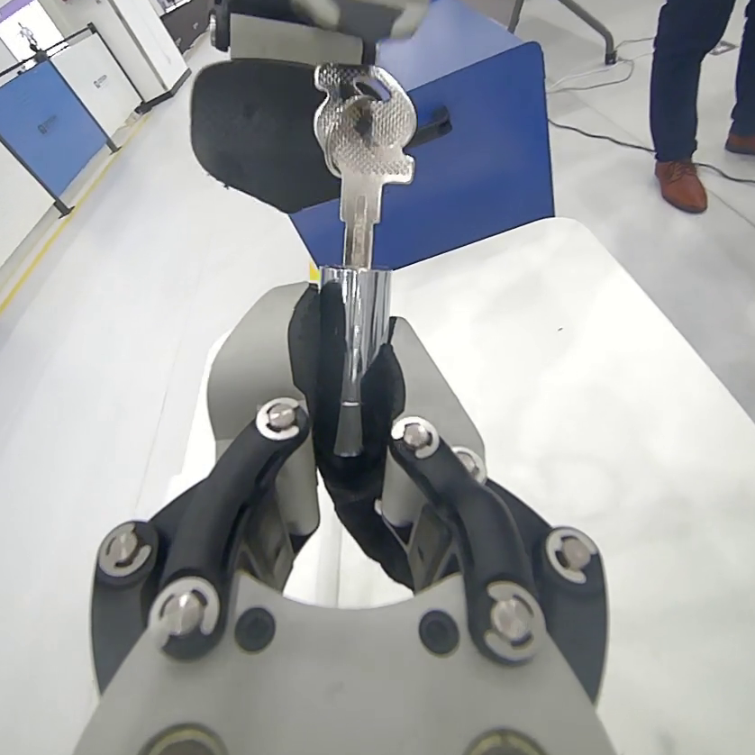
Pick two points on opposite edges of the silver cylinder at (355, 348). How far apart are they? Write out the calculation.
Physical size ≈ 4.5 cm
Edges: (355, 268), (355, 455)
Size in the image = 455 - 268 = 187 px
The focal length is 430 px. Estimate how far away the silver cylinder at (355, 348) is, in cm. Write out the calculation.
Depth = focal length × physical size / size in the image = 430 × 4.5 / 187 = 10.3 cm
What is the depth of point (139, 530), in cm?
7.2
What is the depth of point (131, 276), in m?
2.47
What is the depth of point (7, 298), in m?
3.02
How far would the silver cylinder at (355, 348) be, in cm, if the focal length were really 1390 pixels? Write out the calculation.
Depth = focal length × physical size / size in the image = 1390 × 4.5 / 187 = 33.4 cm
